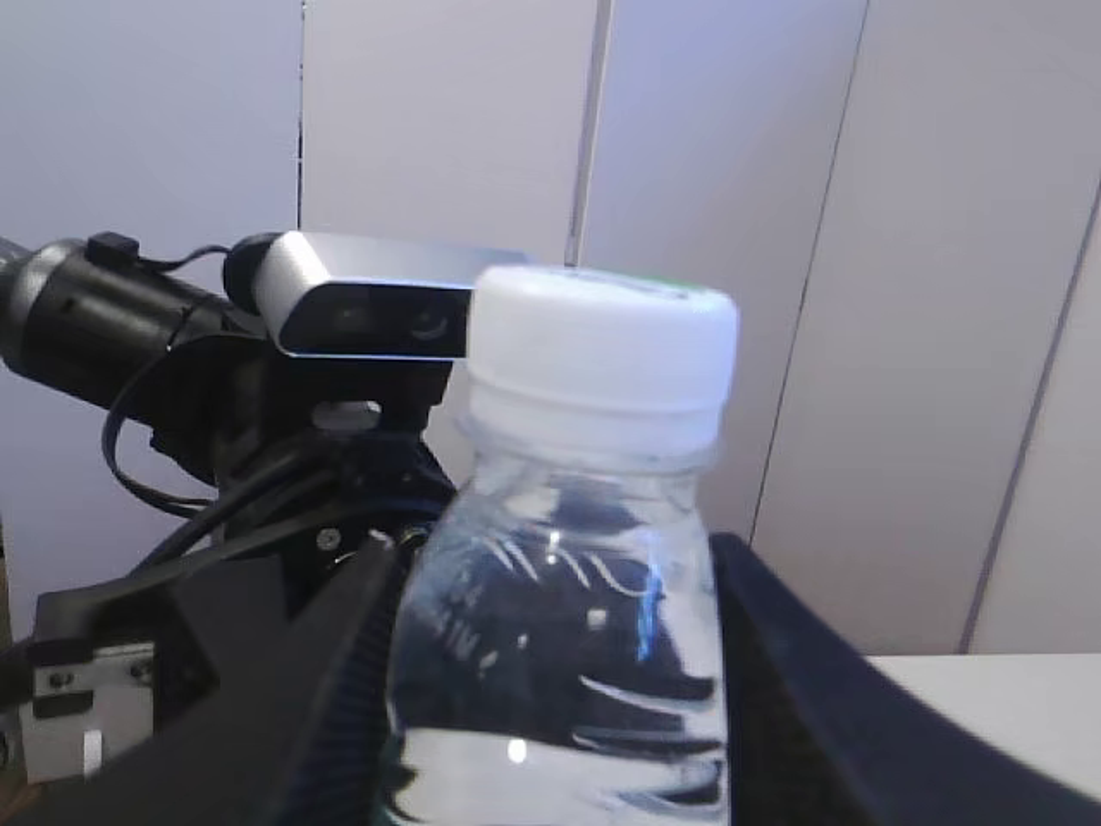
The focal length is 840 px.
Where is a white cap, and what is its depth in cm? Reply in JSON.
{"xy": [602, 362], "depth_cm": 9.3}
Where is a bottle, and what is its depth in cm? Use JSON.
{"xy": [556, 697], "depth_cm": 9.0}
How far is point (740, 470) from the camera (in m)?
1.507
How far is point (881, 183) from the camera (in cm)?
132.0
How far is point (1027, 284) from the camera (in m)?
1.362
